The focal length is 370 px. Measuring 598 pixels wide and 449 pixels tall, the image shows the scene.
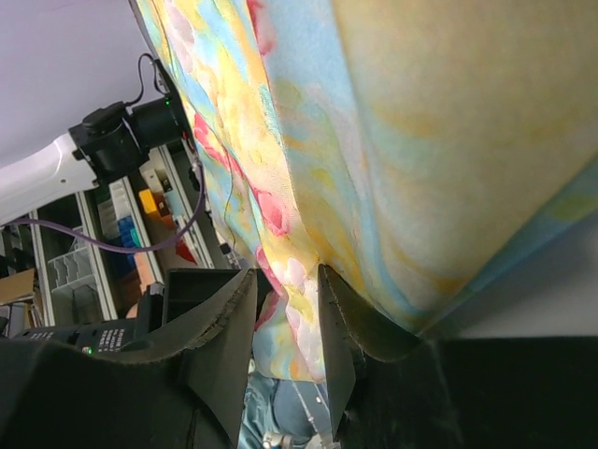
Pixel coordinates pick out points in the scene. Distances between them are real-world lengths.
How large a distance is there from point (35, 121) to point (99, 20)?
0.809 ft

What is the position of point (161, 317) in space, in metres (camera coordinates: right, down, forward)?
(-0.104, 0.067, 0.274)

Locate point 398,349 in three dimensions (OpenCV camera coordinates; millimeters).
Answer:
(19, 23, 70)

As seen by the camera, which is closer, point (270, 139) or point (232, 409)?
point (232, 409)

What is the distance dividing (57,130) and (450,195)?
2.970 feet

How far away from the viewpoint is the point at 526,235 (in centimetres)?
7.4

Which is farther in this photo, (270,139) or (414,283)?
(270,139)

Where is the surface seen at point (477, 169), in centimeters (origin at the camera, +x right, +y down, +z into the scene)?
(3.4, -1.1, 7.2)

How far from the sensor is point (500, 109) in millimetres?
64

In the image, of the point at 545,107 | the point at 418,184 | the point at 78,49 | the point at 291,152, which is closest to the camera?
the point at 545,107

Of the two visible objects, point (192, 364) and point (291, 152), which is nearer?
point (192, 364)

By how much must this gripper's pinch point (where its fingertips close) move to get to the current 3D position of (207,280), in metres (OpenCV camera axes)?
(-0.067, 0.022, 0.136)

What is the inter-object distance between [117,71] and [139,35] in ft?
0.294

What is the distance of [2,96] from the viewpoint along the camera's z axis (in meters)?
0.672

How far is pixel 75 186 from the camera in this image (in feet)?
1.627

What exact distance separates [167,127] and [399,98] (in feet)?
1.636

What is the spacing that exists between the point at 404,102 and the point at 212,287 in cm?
23.8

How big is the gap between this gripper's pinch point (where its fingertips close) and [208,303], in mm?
50

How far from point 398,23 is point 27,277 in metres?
2.357

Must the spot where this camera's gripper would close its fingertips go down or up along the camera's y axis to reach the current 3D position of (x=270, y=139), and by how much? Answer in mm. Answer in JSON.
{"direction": "up", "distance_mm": 53}

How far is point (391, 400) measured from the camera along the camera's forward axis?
46 millimetres

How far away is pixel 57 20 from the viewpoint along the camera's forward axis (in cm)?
62.7

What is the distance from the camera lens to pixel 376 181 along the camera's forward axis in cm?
9.2

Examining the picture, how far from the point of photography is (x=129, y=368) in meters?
0.044

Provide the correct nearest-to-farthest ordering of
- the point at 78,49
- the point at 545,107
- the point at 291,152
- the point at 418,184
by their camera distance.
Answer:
the point at 545,107 < the point at 418,184 < the point at 291,152 < the point at 78,49

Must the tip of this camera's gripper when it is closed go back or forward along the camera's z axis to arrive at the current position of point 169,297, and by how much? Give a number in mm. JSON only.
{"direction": "forward", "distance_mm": 127}

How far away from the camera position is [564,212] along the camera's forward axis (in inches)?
2.67
